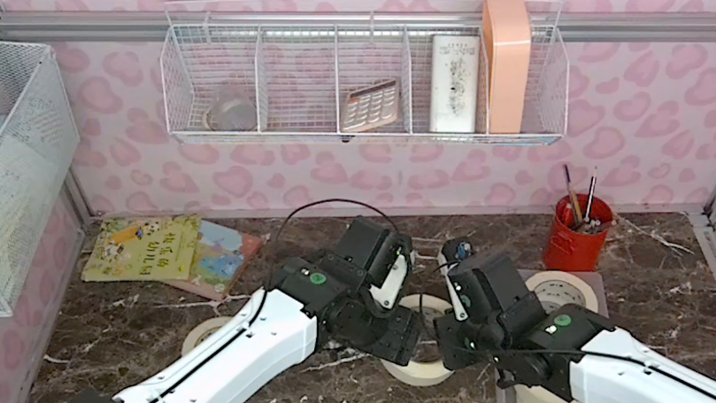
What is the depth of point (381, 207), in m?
1.270
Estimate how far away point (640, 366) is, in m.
0.555
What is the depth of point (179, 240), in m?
1.185
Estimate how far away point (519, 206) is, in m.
1.271
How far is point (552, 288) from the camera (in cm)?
104.5
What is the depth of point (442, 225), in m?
1.219
